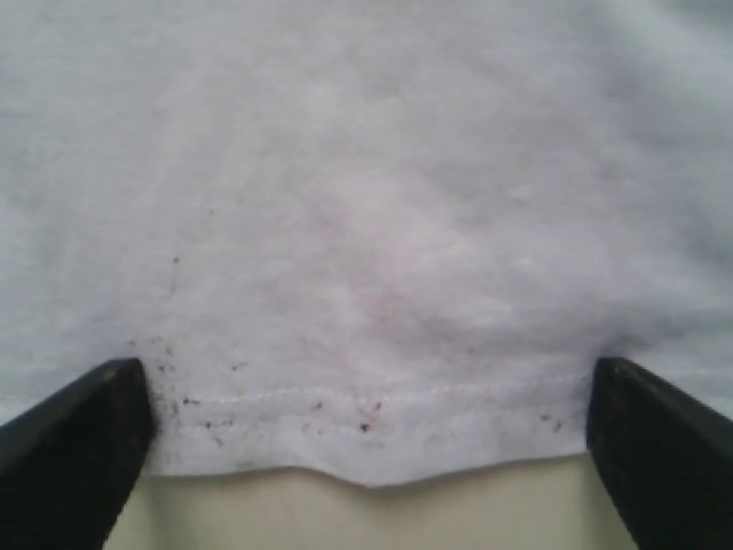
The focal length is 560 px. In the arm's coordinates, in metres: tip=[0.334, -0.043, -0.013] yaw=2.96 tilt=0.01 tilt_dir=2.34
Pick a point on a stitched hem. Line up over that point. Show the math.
Stitched hem: pixel (367, 413)
Going straight down, the gripper lands at: (371, 392)
Gap right in the picture ≈ -0.001 m
Gap up in the picture ≈ -0.005 m
Picture right, in the arm's axes = (cos(yaw), sin(yaw)) = (cos(2.96), sin(2.96)) = (-0.984, 0.181)
Picture up, in the arm's axes = (-sin(yaw), cos(yaw)) = (-0.181, -0.984)
Move = gap right × picture right + gap up × picture up = -0.001 × (-0.984, 0.181) + (-0.005) × (-0.181, -0.984) = (0.002, 0.005) m
New position = tip + move = (0.334, -0.043) + (0.002, 0.005) = (0.336, -0.038) m
Distance to move = √(0.002² + 0.005²) = 0.005 m
Lined up already (within 0.02 m)? 0.005 < 0.02, so yes
